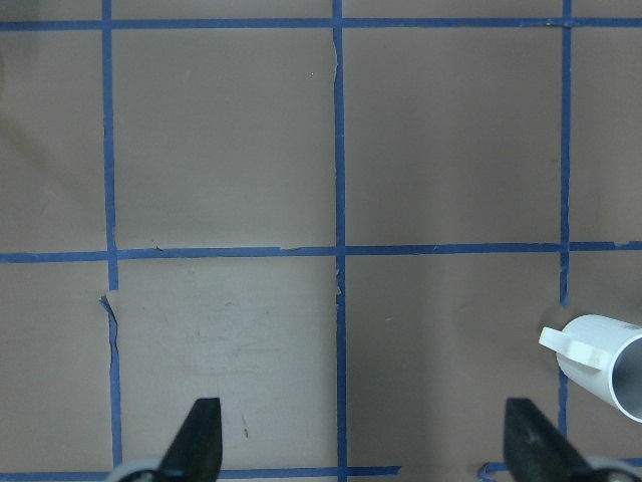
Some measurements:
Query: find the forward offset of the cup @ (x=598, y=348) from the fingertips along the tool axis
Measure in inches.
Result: 9.8 inches.
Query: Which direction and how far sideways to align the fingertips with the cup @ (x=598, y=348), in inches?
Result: I'd say 9.2 inches right.
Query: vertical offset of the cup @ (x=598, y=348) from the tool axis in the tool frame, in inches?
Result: Shift 2.5 inches down.
